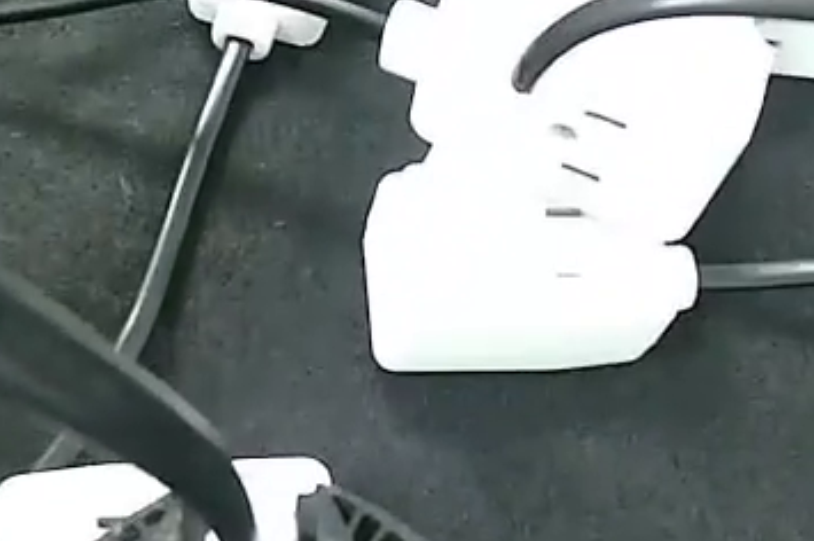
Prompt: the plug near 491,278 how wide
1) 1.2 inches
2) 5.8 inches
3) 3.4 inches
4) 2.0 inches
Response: 1

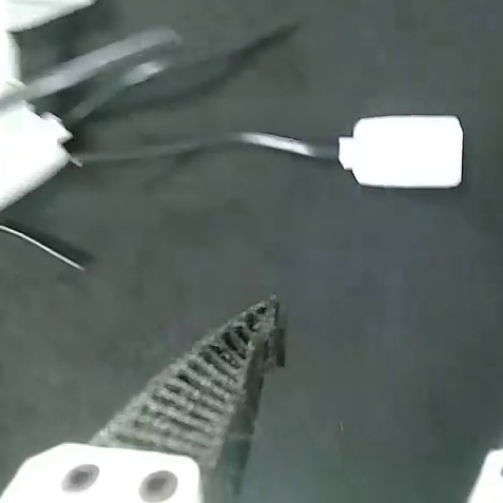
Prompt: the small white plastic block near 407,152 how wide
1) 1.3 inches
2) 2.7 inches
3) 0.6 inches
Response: 1

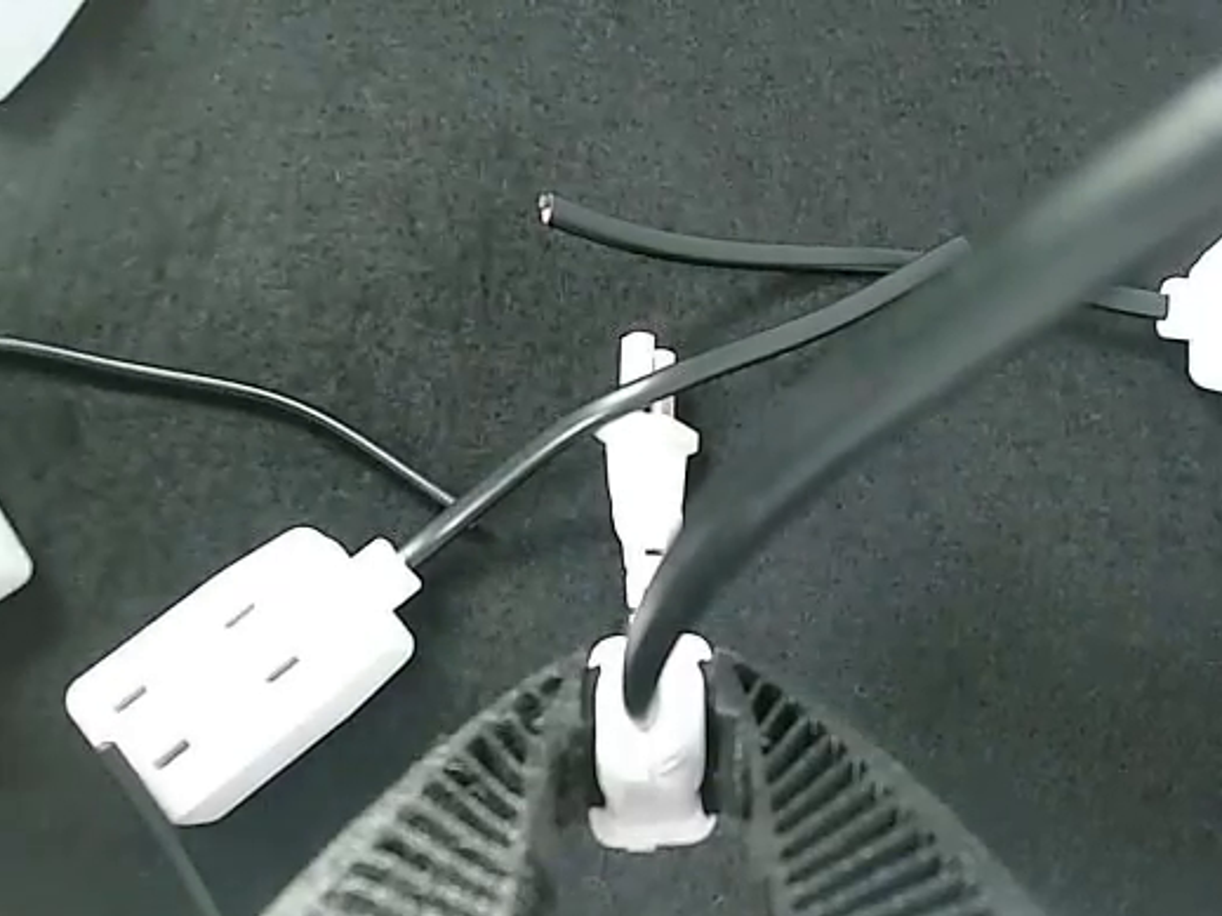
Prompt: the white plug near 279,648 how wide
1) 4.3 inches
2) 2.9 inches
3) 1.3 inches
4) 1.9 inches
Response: 3

